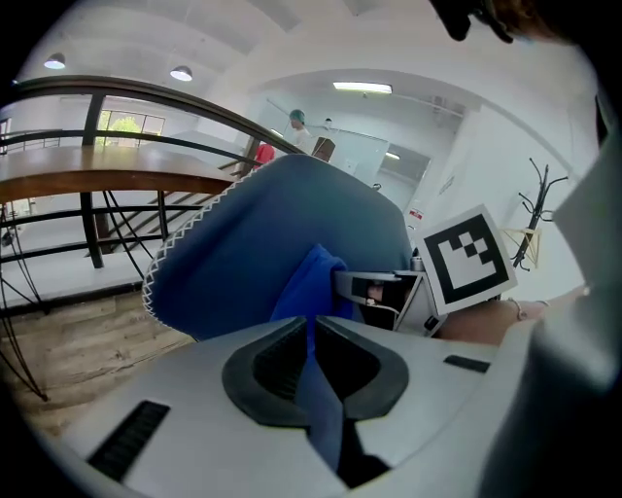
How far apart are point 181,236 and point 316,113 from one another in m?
4.590

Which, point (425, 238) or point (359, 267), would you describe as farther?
point (359, 267)

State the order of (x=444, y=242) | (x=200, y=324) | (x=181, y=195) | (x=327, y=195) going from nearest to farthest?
(x=444, y=242), (x=200, y=324), (x=327, y=195), (x=181, y=195)

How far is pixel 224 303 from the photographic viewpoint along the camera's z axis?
14.7cm

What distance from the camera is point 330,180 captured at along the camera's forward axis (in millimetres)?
195

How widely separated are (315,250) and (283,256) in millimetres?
42

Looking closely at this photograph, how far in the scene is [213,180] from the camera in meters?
0.210

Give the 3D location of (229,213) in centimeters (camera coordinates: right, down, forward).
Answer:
(-7.8, -3.3, 13.2)

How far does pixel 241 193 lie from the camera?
0.451ft

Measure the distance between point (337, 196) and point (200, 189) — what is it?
0.219m

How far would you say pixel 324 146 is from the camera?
4.239 feet

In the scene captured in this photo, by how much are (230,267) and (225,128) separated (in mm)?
3773

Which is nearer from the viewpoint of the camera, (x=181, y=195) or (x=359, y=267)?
(x=359, y=267)

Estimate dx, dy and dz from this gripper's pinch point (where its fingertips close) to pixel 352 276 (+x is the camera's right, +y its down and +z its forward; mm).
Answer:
(38, -22, 42)

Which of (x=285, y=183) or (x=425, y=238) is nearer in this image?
(x=425, y=238)

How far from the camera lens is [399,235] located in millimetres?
263

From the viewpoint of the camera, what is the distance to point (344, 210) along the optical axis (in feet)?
0.678

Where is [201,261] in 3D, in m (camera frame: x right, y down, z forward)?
(-0.103, 0.013, 0.122)

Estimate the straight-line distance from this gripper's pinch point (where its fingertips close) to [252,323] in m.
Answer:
0.102

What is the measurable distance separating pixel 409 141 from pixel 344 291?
11.686ft

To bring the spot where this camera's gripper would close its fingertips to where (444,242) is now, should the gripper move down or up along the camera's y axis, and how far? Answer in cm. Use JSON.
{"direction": "up", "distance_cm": 5.7}

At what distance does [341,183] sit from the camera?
0.203 m

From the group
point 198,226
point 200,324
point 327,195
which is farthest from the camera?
point 327,195

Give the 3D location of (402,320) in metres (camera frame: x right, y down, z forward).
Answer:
(0.085, 0.067, 0.113)

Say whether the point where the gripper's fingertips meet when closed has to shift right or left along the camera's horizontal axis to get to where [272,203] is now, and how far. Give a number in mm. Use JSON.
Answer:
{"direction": "left", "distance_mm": 50}

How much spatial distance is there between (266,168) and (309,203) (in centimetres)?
6.7

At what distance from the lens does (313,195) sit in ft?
0.605
